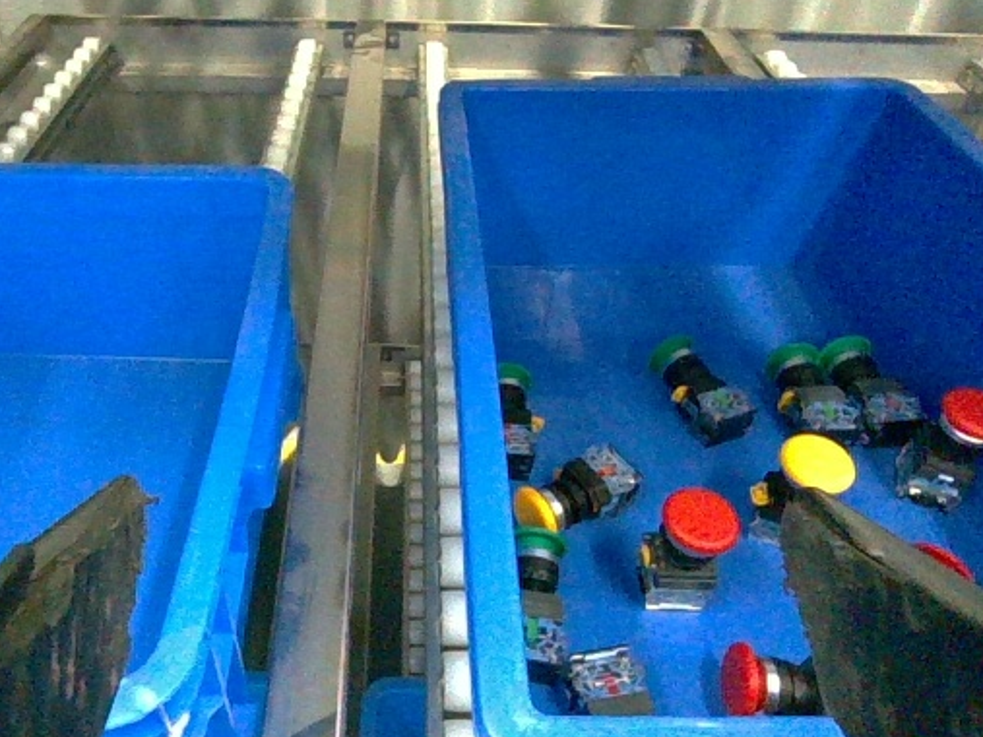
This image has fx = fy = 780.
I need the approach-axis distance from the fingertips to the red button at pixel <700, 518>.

0.242 m

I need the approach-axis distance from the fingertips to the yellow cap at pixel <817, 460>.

0.283 m

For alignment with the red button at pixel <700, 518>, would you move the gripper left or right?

right

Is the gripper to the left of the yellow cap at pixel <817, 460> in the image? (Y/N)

Y

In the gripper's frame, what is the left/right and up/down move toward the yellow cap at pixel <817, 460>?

0.252 m to the right and 0.225 m down

